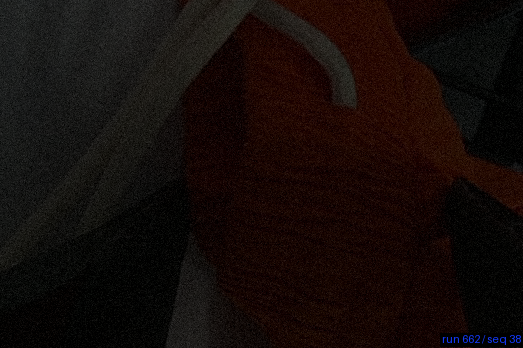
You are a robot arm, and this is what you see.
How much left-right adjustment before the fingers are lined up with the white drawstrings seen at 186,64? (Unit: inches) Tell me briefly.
Around 0.9 in to the left.
